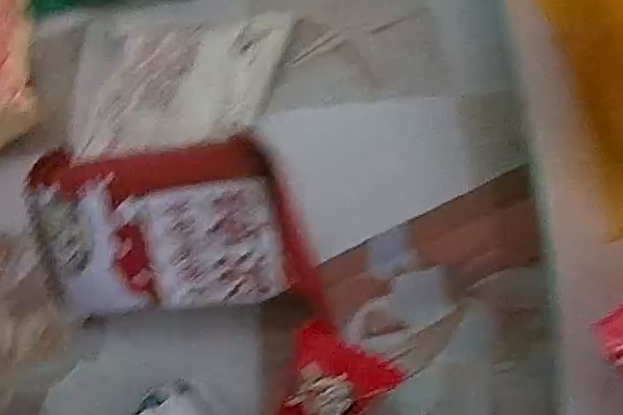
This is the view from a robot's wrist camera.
Width across the red milk-biscuit packet at column 177, row 229, please. In inches, please. 1.6 inches
Camera-to-red milk-biscuit packet at column 177, row 229 range (inches)? Approximately 5.7 inches.
